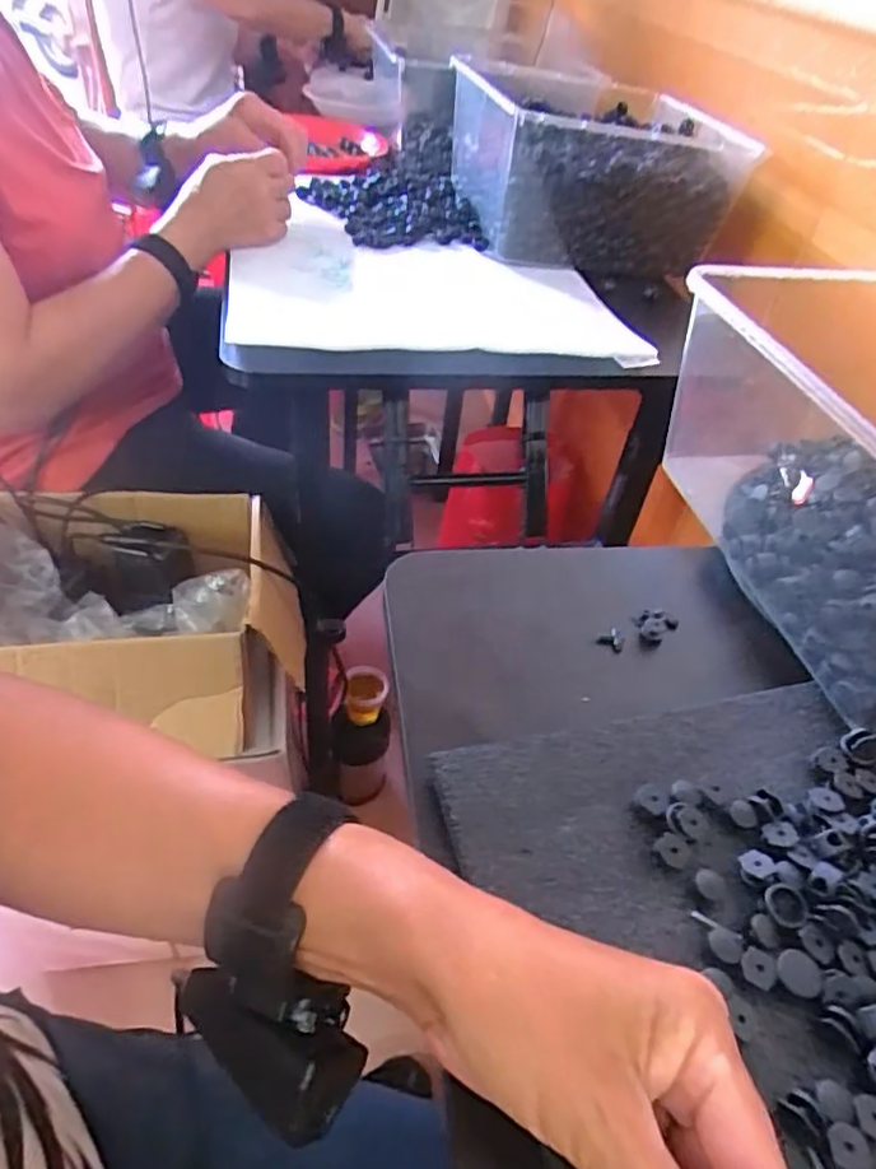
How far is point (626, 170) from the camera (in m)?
0.83
